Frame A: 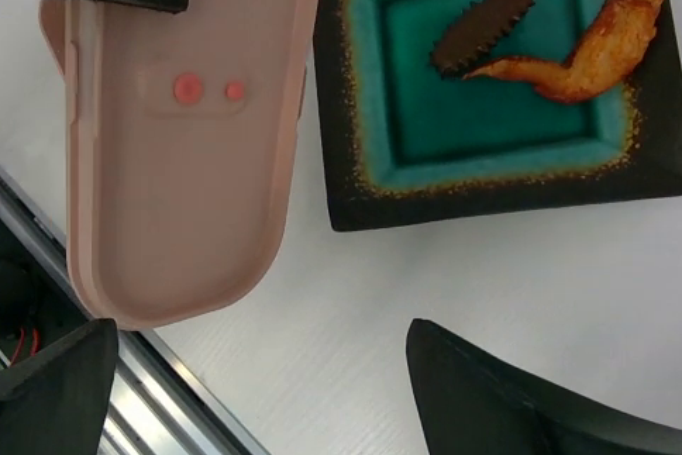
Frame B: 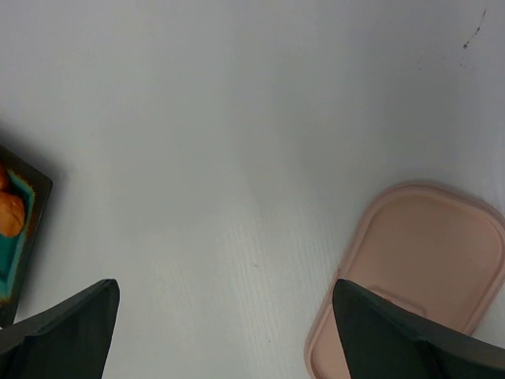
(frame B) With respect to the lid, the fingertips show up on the left side of the frame.
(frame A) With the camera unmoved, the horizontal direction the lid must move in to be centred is right.
